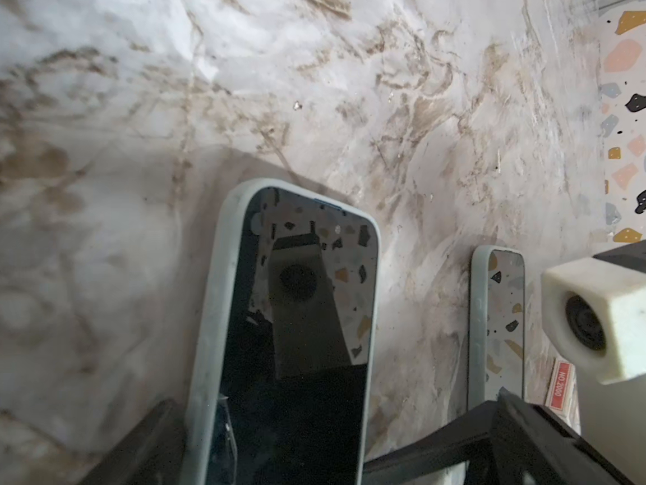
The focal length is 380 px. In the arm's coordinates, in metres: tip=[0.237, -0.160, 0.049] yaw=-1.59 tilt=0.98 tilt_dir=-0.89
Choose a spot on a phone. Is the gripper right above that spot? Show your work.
Phone: pixel (286, 335)
Going straight down, the gripper lands at: (275, 391)
Error right in the image ≈ 0.004 m
Error up in the image ≈ 0.015 m
Image right, in the arm's axes = (cos(yaw), sin(yaw)) = (cos(-1.59), sin(-1.59)) = (-0.019, -1.000)
Image up, in the arm's axes = (-sin(yaw), cos(yaw)) = (1.000, -0.019)
Move = error right × image right + error up × image up = 0.004 × (-0.019, -1.000) + 0.015 × (1.000, -0.019) = (0.015, -0.004) m
Target = tip + move = (0.237, -0.160) + (0.015, -0.004) = (0.252, -0.164) m
Distance to move = √(0.015² + (-0.004)²) = 0.016 m
Lined up (within 0.02 m)? 0.016 < 0.02, so yes
